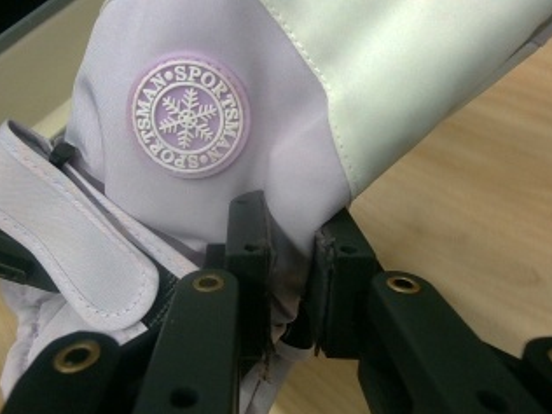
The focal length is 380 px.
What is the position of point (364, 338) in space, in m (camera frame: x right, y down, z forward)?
(0.018, 0.027, 0.080)

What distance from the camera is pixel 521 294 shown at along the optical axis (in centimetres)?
22.3

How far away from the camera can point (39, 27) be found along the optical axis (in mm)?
355

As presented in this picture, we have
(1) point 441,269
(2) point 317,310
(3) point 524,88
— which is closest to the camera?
(2) point 317,310

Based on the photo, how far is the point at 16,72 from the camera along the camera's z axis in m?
0.357

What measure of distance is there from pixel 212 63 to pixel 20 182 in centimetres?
5.6

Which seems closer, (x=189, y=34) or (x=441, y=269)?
(x=189, y=34)

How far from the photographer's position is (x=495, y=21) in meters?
0.077

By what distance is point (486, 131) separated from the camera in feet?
0.934

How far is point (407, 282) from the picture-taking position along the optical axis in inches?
2.96

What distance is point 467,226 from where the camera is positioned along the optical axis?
0.250m

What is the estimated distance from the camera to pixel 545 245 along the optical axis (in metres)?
0.235

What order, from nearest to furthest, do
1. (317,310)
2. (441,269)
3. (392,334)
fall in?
(392,334) < (317,310) < (441,269)

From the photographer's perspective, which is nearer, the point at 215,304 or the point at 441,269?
the point at 215,304

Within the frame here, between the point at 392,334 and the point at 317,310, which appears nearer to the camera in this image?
the point at 392,334

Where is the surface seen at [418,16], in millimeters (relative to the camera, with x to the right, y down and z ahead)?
(28, -38, 77)

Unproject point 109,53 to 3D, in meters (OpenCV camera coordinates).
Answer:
(-0.039, -0.036, 0.085)

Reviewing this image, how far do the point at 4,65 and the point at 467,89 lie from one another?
41.9 centimetres

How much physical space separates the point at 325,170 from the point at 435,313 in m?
0.037

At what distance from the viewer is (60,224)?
8.9 cm

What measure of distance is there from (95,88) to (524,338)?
23.6 cm

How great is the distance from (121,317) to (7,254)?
2.00 inches
